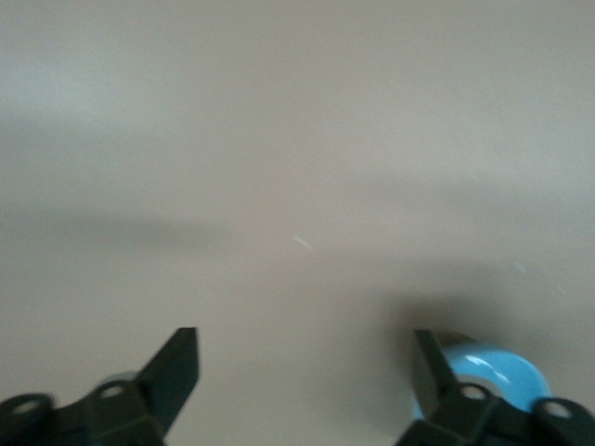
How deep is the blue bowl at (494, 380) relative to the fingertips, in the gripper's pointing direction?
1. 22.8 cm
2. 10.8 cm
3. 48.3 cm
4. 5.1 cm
1.

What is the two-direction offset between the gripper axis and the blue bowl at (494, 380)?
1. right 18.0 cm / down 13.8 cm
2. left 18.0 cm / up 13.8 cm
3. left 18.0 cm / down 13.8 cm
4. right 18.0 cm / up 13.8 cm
1.

